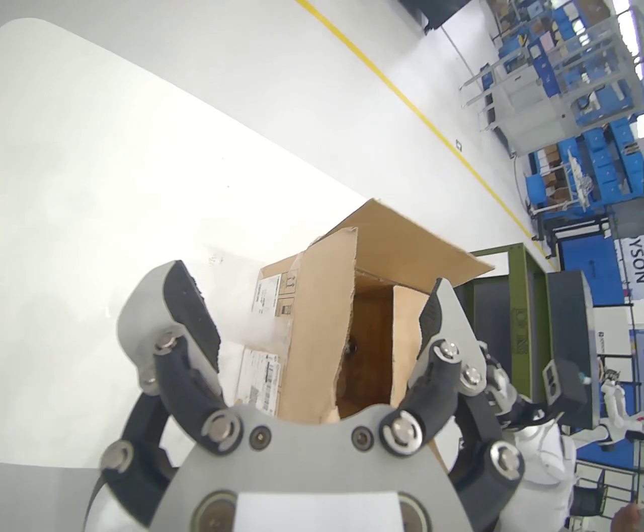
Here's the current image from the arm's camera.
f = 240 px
**Question:** Report the depth difference of point (325, 65) with respect to point (273, 309). (in metres)
**Answer:** 1.18 metres

**Question:** Guess how far point (528, 232) is from the lens. (in metres)
**Answer:** 3.69 metres

**Question:** Judge whether point (435, 103) lies more than 5 metres away from the camera. Yes or no?
**Answer:** no

**Question:** Distance from camera to point (514, 203): does it exceed 7.4 metres? Yes or no?
**Answer:** no

**Question:** Find out if point (383, 132) is farther than 1 metre from the camera
Yes or no?
**Answer:** yes

